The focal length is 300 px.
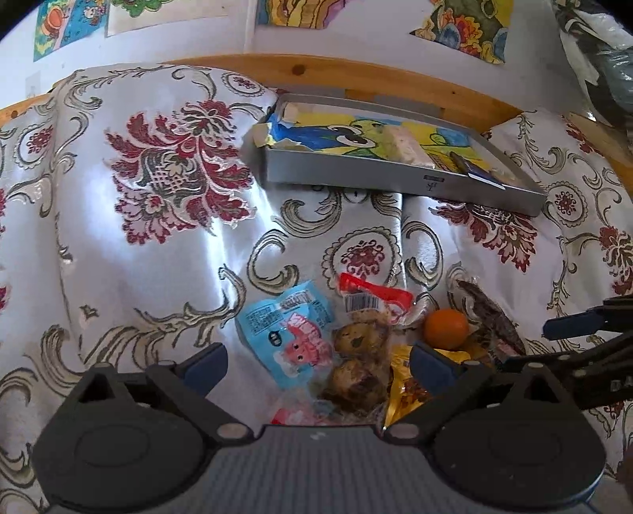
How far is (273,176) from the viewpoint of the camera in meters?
0.28

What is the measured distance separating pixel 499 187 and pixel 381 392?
249mm

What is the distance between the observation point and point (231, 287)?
216 millimetres

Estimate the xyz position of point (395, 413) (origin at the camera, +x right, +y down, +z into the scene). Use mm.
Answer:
(50, 90, 171)

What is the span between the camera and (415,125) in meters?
0.46

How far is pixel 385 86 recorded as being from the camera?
43.0 centimetres

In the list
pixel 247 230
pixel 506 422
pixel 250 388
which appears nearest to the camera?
pixel 506 422

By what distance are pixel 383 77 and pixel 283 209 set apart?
1.113 feet

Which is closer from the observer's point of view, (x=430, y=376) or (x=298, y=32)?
(x=430, y=376)

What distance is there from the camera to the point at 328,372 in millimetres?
168

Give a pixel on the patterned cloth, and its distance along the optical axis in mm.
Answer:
[166,245], 202 mm

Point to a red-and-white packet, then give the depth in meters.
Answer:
(295, 415), 0.150 meters

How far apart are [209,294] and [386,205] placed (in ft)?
0.61

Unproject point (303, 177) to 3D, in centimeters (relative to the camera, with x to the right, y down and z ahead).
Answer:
(-1.5, -9.6, 27.8)

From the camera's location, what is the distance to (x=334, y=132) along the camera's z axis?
0.40 meters

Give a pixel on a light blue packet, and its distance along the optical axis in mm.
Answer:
[291,326], 198 mm

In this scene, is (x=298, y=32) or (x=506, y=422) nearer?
(x=506, y=422)

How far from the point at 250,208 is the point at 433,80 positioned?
0.43 meters

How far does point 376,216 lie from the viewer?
27.3 cm

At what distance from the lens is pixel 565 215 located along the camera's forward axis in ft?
1.03
